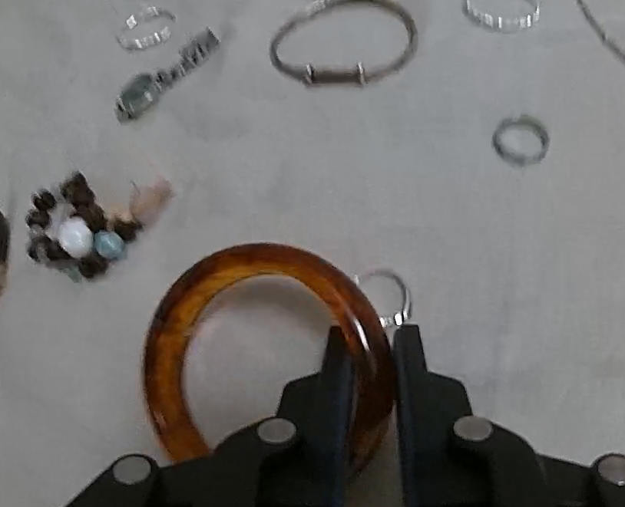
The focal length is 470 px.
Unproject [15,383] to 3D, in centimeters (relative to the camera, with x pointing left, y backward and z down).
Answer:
(12.2, -15.9, 5.4)

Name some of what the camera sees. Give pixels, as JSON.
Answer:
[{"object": "small silver ring", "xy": [388, 290]}, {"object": "amber bangle", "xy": [197, 304]}]

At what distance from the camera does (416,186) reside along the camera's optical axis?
0.159 meters

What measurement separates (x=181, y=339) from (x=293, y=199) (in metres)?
0.064

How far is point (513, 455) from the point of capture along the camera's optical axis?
0.067 metres

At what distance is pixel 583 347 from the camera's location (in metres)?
0.120

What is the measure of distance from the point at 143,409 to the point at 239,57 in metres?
0.166

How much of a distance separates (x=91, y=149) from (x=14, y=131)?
0.085 metres

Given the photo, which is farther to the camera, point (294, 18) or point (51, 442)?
point (294, 18)

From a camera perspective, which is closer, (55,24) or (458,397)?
(458,397)

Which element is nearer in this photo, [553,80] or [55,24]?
[553,80]

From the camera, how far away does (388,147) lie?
0.170 metres

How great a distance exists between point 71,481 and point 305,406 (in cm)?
10.9

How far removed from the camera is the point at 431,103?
0.176 meters

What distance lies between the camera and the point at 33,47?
0.295 metres

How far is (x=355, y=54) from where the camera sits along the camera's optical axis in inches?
7.87

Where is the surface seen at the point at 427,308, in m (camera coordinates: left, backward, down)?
(-0.034, -0.138, 0.017)

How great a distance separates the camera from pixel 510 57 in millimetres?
180
